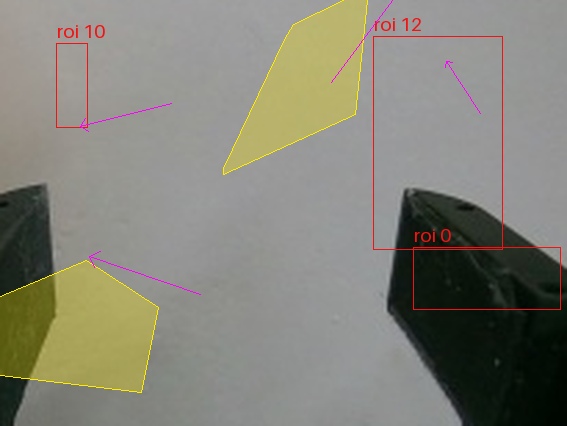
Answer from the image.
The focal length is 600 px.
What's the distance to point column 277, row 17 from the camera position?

~22.4 cm

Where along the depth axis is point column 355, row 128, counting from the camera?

~20.5 cm

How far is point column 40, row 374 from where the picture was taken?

~13.1 cm

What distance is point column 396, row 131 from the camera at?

~21.0 cm

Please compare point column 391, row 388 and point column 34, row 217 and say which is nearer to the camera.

point column 34, row 217

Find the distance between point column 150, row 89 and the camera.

~18.7 cm

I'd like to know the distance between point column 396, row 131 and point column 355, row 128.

~1.5 cm

